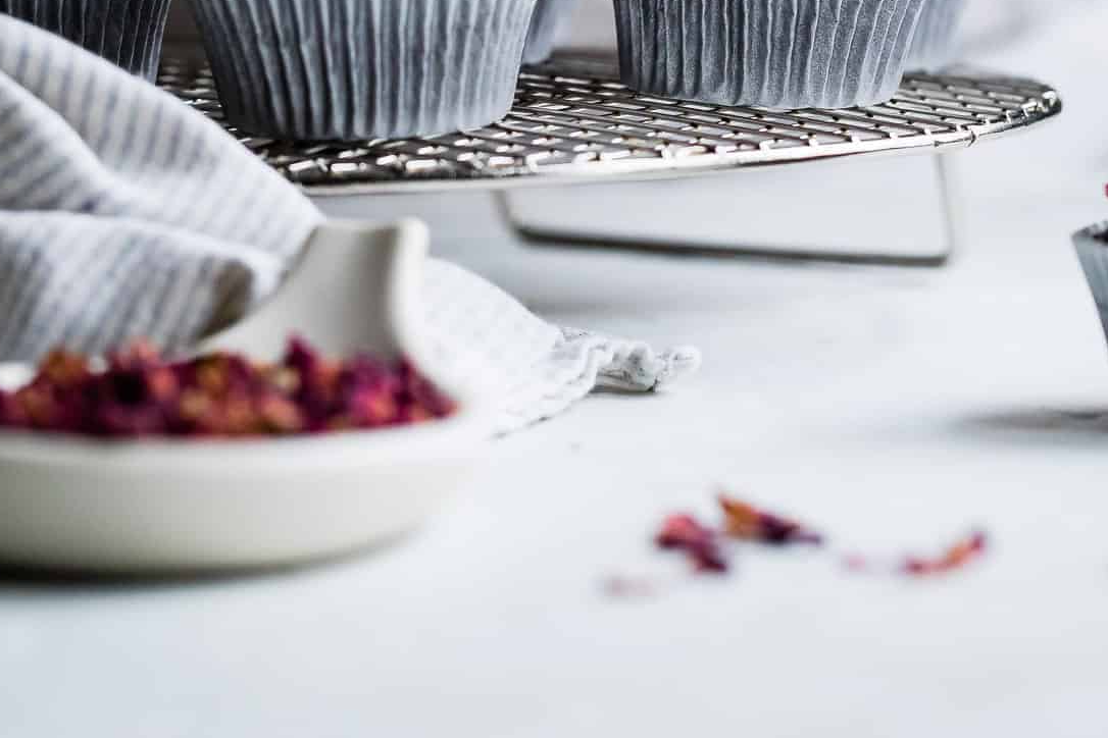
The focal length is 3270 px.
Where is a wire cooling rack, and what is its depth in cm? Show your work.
Location: (639, 129)
Opposite edges: (175, 92), (1056, 114)
Apparent size = √((1056 - 175)² + (114 - 92)²) = 881 px
Real size ≈ 16.2 cm
Depth = focal length × real size / apparent size = 3270 × 16.2 / 881 = 60.1 cm
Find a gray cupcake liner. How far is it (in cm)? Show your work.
Location: (363, 43)
Opposite edges: (204, 46), (526, 35)
Apparent size = √((526 - 204)² + (46 - 35)²) = 322 px
Real size ≈ 6.3 cm
Depth = focal length × real size / apparent size = 3270 × 6.3 / 322 = 64.0 cm
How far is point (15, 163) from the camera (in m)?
0.528
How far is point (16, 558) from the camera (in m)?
0.475
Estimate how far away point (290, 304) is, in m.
0.503
